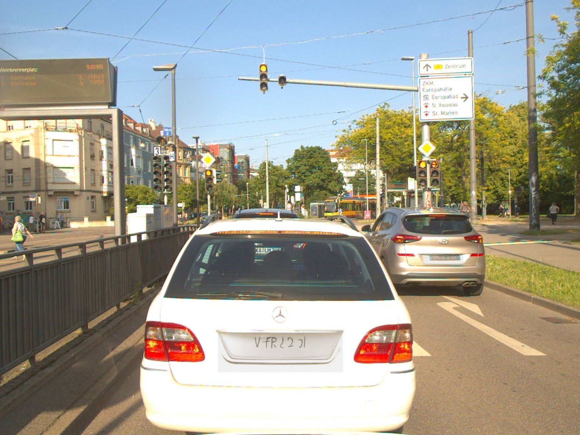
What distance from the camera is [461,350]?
6.67m

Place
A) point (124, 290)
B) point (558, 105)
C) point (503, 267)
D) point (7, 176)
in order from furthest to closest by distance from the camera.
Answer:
point (7, 176) > point (558, 105) > point (503, 267) > point (124, 290)

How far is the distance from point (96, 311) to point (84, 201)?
72.9 meters

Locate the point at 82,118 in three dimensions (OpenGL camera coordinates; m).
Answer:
(-3.03, 1.38, -8.50)

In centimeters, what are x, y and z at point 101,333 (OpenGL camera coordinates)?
(-206, -121, -638)

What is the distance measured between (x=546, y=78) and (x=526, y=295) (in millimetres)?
17519

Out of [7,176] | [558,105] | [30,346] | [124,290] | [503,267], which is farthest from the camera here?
[7,176]

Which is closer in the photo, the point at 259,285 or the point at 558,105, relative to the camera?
the point at 259,285

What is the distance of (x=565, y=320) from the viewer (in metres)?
8.77

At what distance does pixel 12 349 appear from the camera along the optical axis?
14.8ft

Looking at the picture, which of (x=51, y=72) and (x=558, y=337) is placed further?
(x=51, y=72)

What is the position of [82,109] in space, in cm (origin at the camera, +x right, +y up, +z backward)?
(-300, 149, -841)

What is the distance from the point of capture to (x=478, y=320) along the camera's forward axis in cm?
866

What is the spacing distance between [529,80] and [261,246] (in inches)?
1184

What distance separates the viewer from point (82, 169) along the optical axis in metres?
75.2

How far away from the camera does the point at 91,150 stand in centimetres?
7834

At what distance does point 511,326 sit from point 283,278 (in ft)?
19.3

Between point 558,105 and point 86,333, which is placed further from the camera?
point 558,105

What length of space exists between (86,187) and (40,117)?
234 feet

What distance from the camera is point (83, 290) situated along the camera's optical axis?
20.6ft

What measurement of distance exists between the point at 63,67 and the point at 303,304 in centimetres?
621

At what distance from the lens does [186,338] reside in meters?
3.33

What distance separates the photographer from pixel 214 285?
3463 mm
